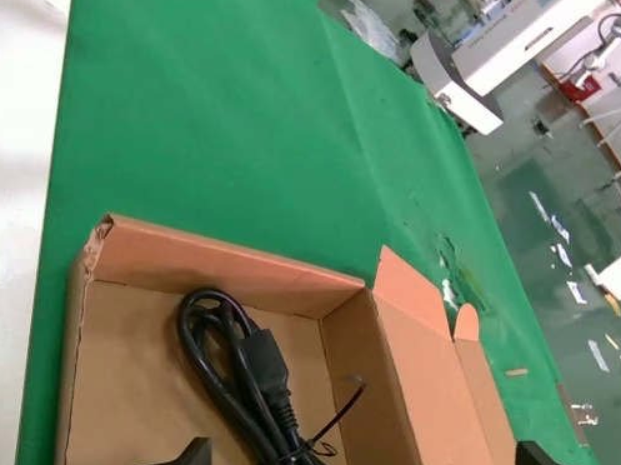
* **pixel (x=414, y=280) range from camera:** 413 millimeters
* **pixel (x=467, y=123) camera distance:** 2920 millimeters
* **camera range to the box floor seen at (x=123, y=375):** 245 millimeters
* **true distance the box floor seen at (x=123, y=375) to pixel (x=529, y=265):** 2910 millimeters
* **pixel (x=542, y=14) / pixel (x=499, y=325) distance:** 2497 millimeters
